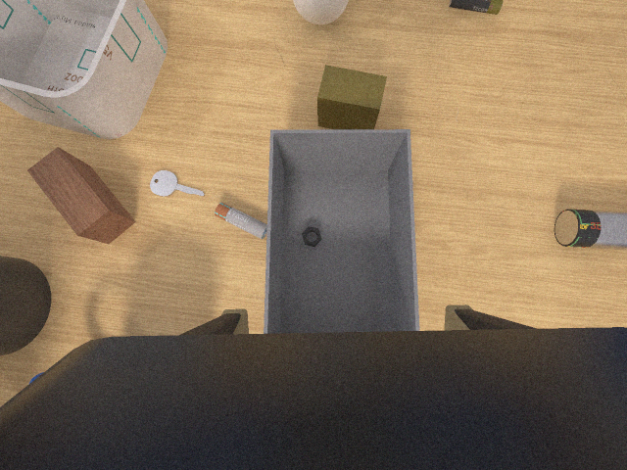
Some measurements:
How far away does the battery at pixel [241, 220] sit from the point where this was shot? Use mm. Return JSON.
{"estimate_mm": 318}
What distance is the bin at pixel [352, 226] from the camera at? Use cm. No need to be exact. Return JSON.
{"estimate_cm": 33}
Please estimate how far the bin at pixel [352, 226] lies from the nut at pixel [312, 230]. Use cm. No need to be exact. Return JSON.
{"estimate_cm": 4}
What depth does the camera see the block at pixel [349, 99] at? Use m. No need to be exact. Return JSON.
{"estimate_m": 0.30}
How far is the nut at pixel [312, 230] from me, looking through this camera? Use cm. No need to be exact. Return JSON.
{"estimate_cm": 32}
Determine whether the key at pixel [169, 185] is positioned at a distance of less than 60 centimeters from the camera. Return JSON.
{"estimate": true}
